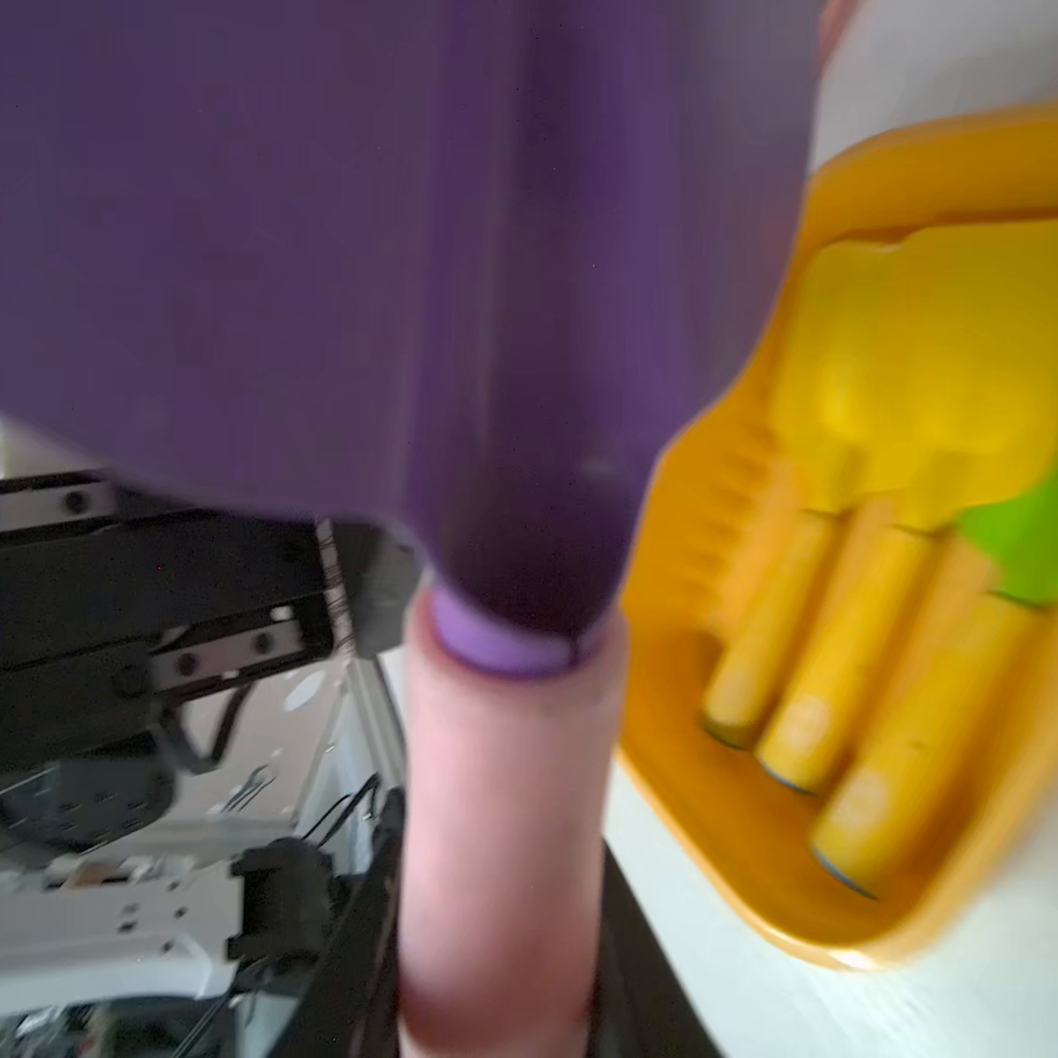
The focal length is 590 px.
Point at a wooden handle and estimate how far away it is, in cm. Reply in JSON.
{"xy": [885, 802], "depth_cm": 19.2}
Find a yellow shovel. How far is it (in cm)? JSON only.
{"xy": [997, 310], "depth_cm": 20.1}
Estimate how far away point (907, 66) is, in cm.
27.4
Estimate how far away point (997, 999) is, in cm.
18.4
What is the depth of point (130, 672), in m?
0.130
